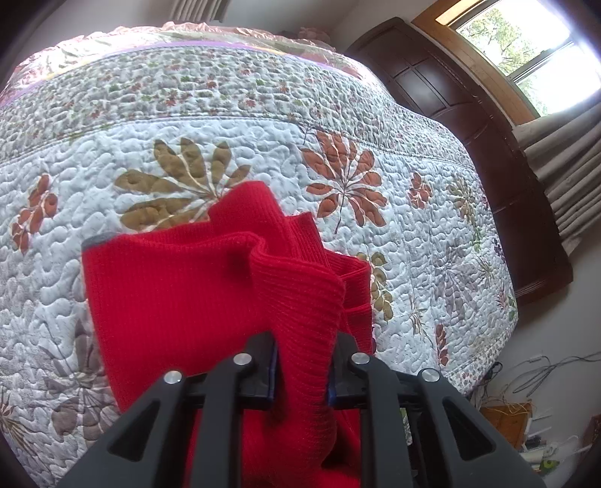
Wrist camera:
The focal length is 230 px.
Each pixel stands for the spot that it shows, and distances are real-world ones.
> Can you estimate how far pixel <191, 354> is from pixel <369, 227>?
263 mm
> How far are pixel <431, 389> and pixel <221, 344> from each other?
113 mm
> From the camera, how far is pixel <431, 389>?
58 mm
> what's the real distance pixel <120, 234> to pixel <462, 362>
615 mm
